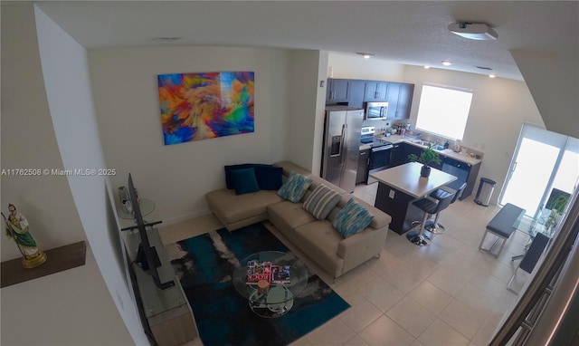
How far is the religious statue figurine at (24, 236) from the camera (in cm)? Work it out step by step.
Edges: (8, 204), (40, 265)
True span ~ 29.4 cm
Span in pixels = sqrt((40 - 8)**2 + (265 - 204)**2) = 69 px
Focal length ~ 280 px
Distance = focal length * true span / span in pixels = 280 * 29.4 / 69 = 119.3 cm
